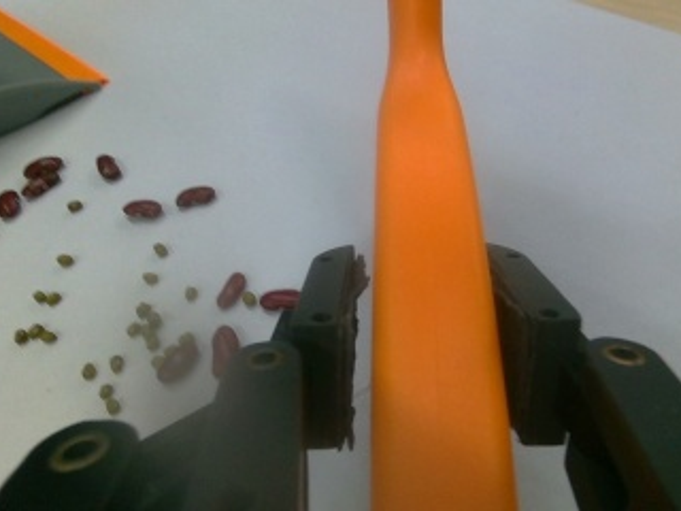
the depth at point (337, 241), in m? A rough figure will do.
0.18
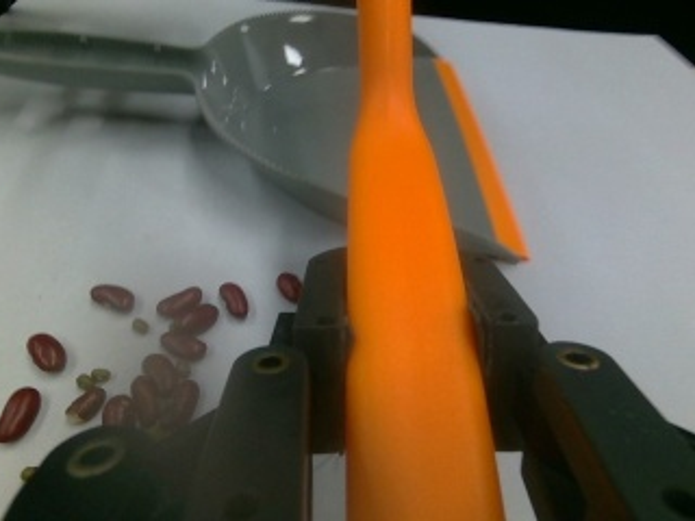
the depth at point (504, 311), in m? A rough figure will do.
0.08
